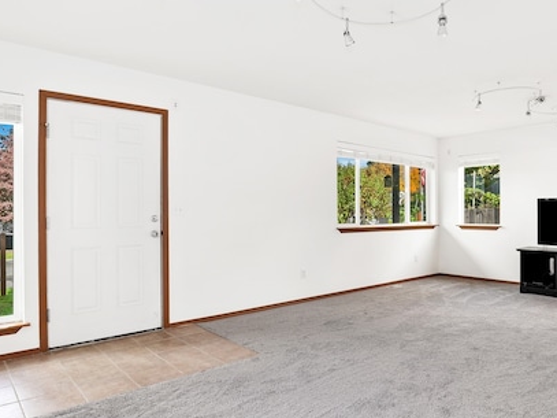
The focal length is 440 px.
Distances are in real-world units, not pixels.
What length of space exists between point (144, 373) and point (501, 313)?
3675mm

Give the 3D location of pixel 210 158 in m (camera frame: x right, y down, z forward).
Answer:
(-0.70, -0.53, 4.75)

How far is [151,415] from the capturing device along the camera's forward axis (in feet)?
8.40

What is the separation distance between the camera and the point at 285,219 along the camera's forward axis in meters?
5.39

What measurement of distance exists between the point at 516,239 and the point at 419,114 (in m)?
2.54

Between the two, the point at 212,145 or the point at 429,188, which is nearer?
the point at 212,145

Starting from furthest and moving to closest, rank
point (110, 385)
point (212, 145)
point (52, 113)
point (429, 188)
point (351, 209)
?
point (429, 188) > point (351, 209) > point (212, 145) > point (52, 113) > point (110, 385)

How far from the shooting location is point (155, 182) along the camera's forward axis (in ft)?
14.5

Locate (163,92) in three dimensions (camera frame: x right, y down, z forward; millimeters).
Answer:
(-1097, -1133, 4468)

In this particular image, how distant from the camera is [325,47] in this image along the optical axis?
350 cm

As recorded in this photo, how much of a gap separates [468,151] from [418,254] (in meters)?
1.91

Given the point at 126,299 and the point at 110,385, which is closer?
the point at 110,385

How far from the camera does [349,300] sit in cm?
548

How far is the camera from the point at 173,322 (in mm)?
4489

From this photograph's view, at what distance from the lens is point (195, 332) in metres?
4.27

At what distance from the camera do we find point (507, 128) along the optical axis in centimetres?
641

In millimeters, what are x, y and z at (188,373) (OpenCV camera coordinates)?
(-625, 1165, 3200)

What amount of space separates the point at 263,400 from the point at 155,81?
10.3 ft

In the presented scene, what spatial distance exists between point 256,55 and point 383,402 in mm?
2849

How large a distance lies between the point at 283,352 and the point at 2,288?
2.38 meters

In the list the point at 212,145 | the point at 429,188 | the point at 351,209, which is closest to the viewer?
the point at 212,145

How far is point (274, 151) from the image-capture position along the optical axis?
17.4 feet

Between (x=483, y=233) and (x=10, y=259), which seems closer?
(x=10, y=259)
